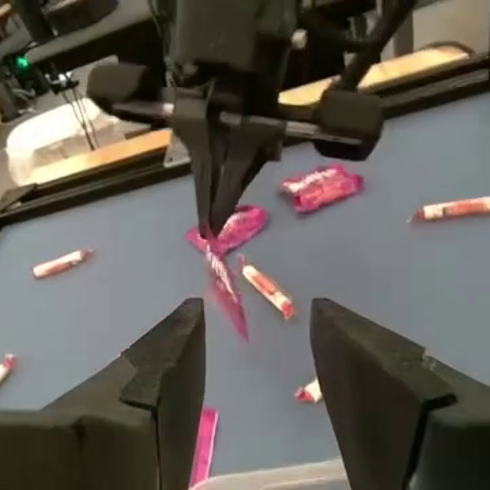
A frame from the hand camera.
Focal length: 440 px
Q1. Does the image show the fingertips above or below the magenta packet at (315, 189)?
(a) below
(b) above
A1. a

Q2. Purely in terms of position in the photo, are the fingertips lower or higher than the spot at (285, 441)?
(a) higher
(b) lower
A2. a

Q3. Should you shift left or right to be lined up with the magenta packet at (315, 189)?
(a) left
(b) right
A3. b

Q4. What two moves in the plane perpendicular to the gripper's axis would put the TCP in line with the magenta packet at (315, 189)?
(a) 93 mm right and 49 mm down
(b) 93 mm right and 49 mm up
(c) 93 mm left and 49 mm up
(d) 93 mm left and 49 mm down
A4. a

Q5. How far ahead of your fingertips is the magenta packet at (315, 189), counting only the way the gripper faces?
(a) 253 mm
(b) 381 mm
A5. b

